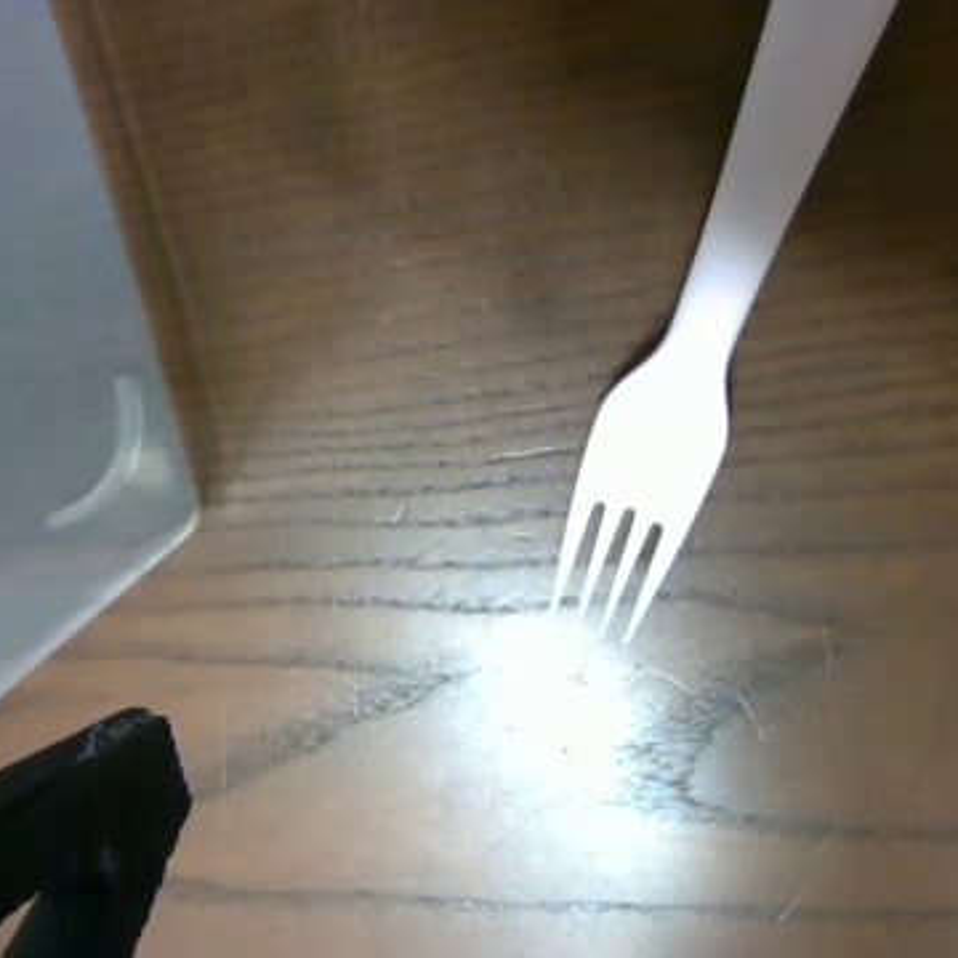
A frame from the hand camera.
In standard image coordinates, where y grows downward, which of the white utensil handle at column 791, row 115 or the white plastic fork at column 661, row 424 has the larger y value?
the white plastic fork
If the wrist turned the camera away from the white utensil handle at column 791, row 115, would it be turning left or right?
left
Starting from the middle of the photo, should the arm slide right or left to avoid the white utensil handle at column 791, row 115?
left
